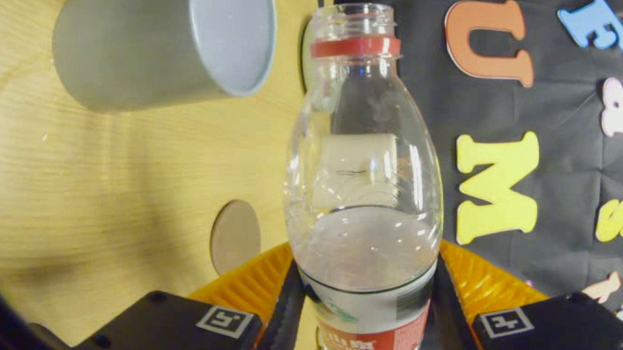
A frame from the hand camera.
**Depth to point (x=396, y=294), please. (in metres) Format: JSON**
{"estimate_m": 0.100}

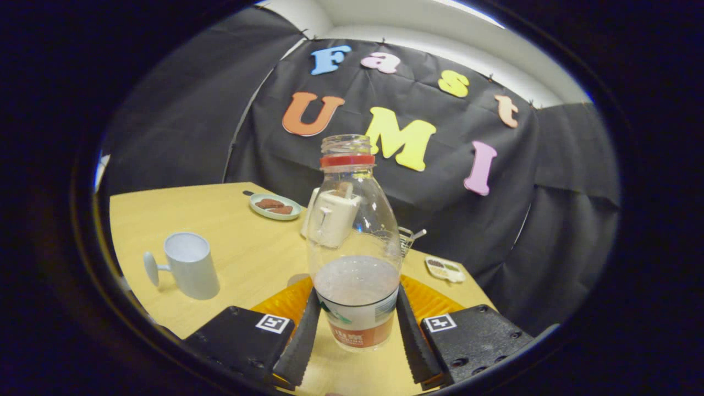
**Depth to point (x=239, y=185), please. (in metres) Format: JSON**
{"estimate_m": 0.774}

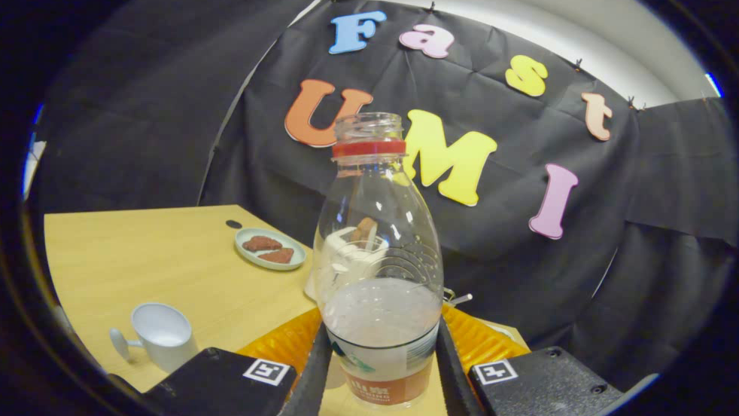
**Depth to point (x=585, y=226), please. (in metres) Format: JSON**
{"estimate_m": 0.675}

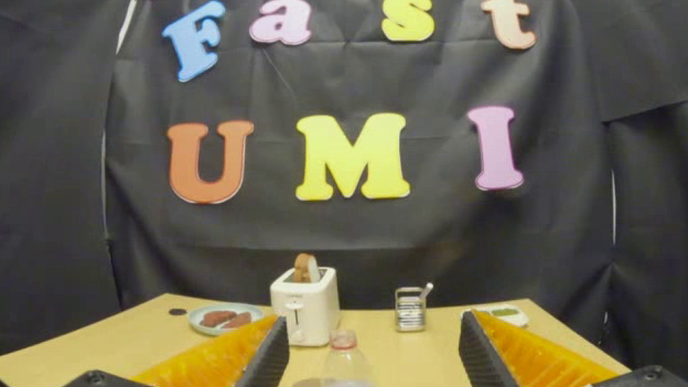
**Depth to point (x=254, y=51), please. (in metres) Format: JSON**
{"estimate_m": 1.206}

